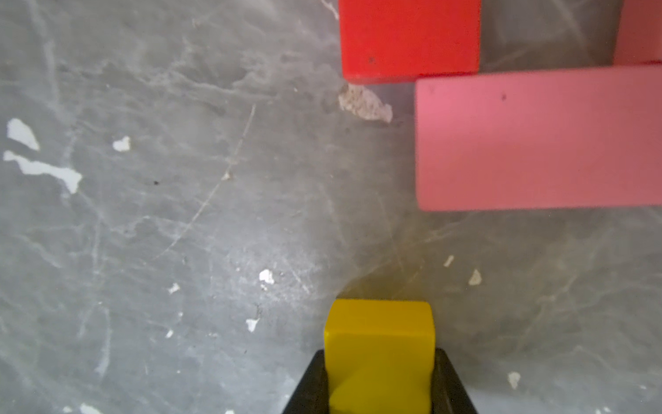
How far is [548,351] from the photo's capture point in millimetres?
87

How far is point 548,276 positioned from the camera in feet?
0.265

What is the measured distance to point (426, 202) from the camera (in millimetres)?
68

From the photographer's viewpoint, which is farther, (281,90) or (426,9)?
(281,90)

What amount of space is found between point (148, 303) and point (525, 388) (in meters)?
0.127

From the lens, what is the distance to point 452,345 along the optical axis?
0.304 ft

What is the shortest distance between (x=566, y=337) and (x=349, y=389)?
6.8cm

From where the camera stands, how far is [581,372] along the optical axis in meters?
0.086

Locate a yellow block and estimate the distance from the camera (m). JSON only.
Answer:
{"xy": [378, 369], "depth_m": 0.080}

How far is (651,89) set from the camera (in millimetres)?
52

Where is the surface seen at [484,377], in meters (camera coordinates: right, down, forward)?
(0.051, 0.052, 0.093)

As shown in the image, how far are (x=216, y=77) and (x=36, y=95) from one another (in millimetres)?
53

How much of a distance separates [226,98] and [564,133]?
0.280 ft

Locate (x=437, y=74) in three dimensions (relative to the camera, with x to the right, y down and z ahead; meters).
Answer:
(0.024, -0.028, 0.063)

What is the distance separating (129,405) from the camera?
12.4 cm

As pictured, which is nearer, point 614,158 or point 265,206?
point 614,158

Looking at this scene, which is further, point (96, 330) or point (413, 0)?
point (96, 330)

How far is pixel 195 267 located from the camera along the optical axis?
103mm
